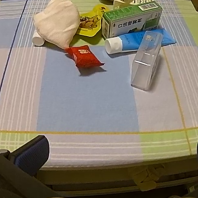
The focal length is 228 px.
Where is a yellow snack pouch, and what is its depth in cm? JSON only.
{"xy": [90, 22], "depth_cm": 41.6}
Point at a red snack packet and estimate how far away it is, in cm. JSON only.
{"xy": [85, 56], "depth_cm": 35.8}
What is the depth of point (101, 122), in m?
0.323
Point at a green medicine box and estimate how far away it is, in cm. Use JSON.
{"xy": [132, 18], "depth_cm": 39.3}
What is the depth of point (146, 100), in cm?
35.3
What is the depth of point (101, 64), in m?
0.370
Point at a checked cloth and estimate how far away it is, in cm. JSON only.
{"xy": [98, 103], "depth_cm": 34.1}
